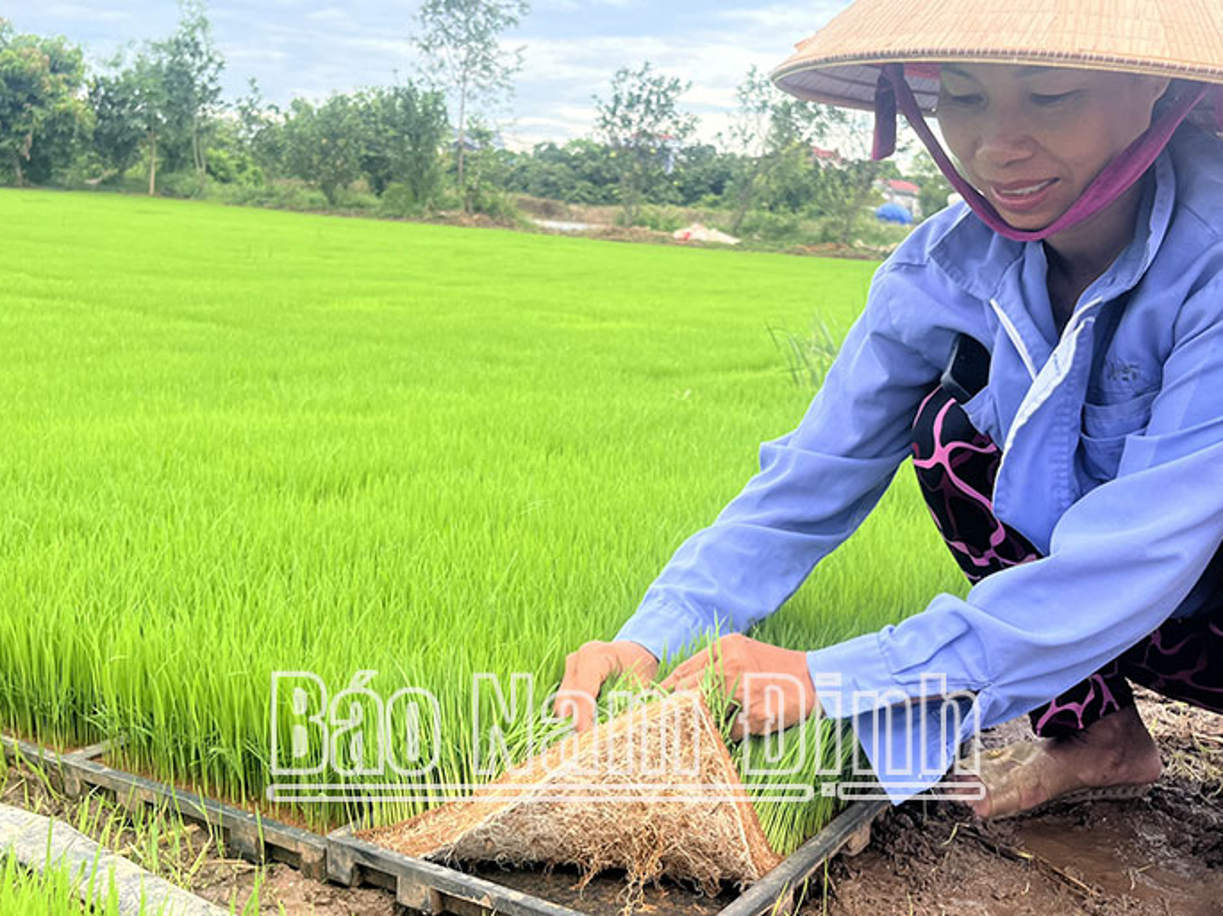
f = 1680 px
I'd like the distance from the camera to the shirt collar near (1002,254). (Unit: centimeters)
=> 127.4 cm
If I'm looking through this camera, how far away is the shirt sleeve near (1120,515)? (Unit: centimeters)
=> 112.0 cm
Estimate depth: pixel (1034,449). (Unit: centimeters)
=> 123.6 cm
